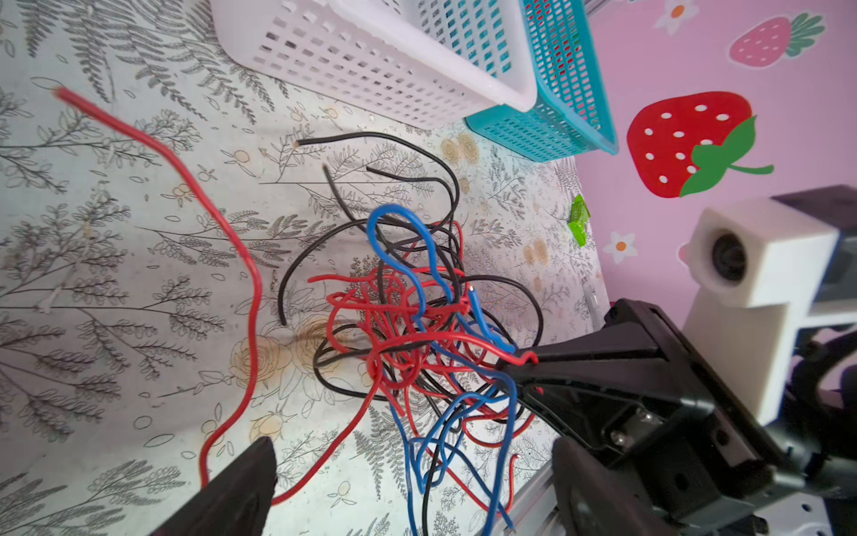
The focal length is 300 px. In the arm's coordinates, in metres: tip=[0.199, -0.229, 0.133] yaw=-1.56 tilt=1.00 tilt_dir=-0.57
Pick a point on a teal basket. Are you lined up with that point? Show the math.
Teal basket: at (581, 129)
Where the gripper would land if it went straight down: (288, 417)
Gap right in the image ≈ 0.246 m
Gap up in the image ≈ 0.267 m
Image right, in the arm's axes = (cos(yaw), sin(yaw)) = (cos(-1.56), sin(-1.56)) = (0.011, -1.000)
Image up, in the arm's axes = (-sin(yaw), cos(yaw)) = (1.000, 0.011)
Move = gap right · image right + gap up · image up = 0.246 · (0.011, -1.000) + 0.267 · (1.000, 0.011) = (0.270, -0.243) m
New position = tip + move = (0.199, -0.229) + (0.270, -0.243) = (0.469, -0.472) m
Distance to move = √(0.270² + (-0.243)²) = 0.363 m
Lined up (within 0.02 m)? 0.363 ≥ 0.02, so no
